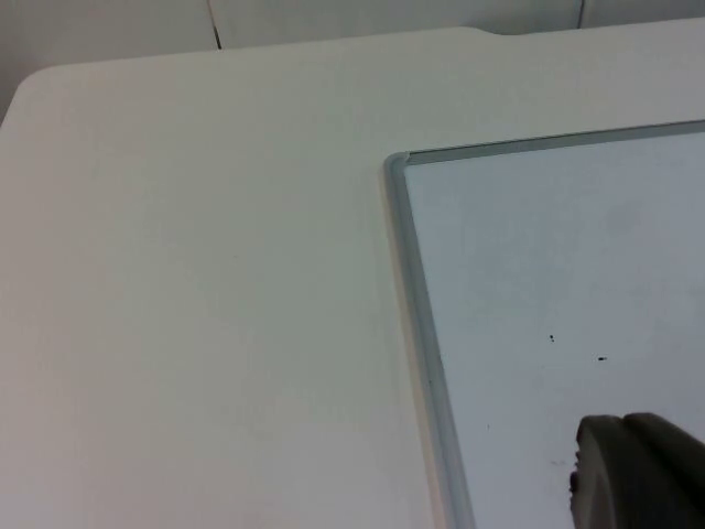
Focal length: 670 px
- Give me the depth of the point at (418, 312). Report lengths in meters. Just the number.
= 0.484
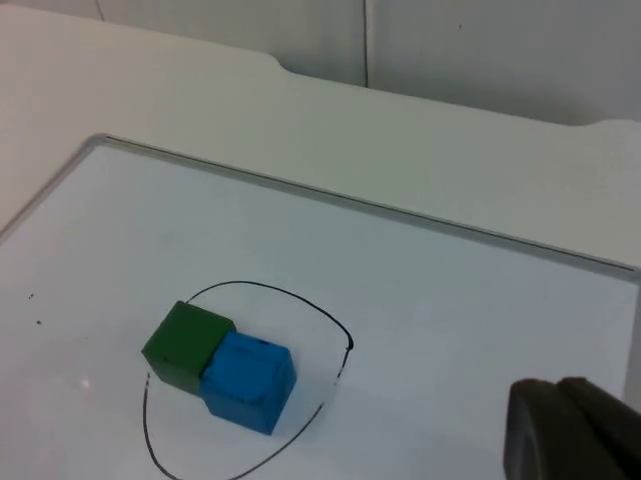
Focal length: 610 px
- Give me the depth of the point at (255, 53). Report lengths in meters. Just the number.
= 0.778
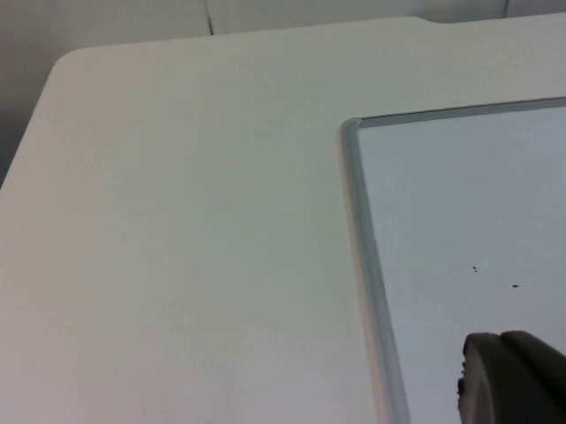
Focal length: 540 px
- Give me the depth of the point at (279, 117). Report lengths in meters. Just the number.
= 0.618
